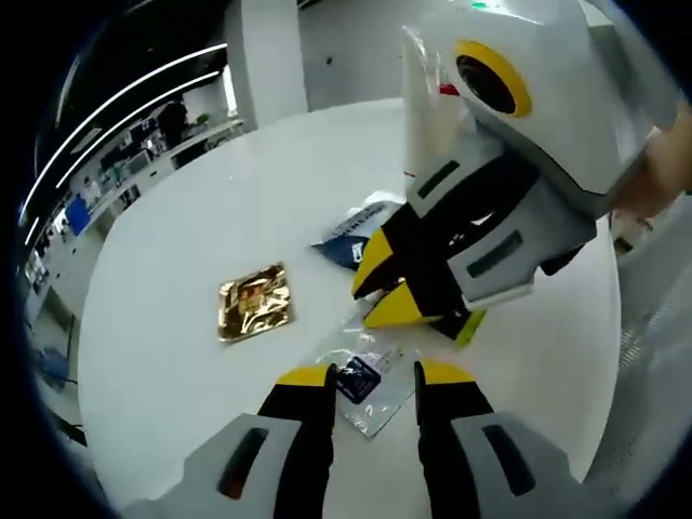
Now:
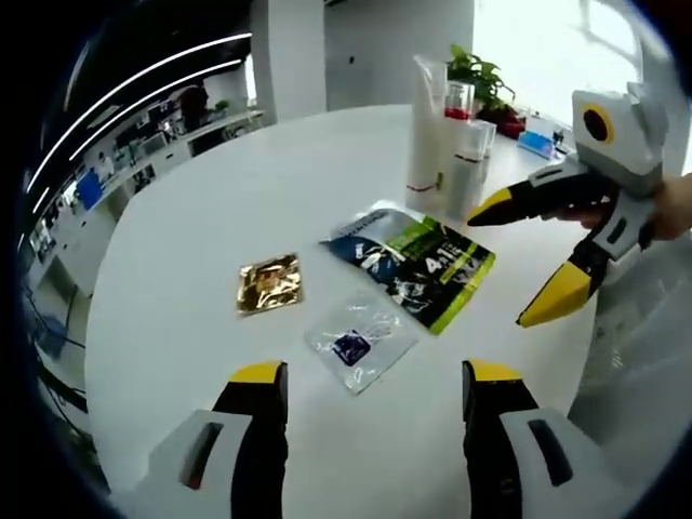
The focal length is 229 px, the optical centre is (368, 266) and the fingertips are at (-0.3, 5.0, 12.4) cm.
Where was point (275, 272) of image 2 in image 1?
[259, 287]
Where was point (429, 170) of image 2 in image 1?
[428, 152]
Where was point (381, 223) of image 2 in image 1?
[379, 217]
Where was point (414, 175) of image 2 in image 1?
[412, 160]
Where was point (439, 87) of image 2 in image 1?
[432, 59]
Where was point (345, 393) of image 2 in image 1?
[357, 436]
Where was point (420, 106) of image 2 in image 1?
[413, 85]
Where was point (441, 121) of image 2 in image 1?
[437, 98]
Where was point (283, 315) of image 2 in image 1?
[272, 340]
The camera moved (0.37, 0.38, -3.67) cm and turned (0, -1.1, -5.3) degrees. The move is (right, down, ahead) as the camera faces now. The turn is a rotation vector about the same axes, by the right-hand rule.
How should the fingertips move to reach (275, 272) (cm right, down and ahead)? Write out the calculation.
Match in image 1: (259, 287)
Lens distortion: too large to triangulate
Depth ≈ 21.2 cm
Right of the camera ≈ -9.1 cm
Down from the camera ≈ 0.6 cm
Offset = (right, down, depth) - fingertips = (-9.1, 0.6, 21.2) - (-0.3, 5.0, 12.4) = (-8.8, -4.4, 8.8) cm
Between the fingers? no
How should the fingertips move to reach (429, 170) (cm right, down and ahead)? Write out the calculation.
Match in image 1: (428, 152)
Lens distortion: too large to triangulate
Depth ≈ 23.8 cm
Right of the camera ≈ 7.0 cm
Down from the camera ≈ -11.0 cm
Offset = (right, down, depth) - fingertips = (7.0, -11.0, 23.8) - (-0.3, 5.0, 12.4) = (7.3, -16.0, 11.4) cm
Between the fingers? no
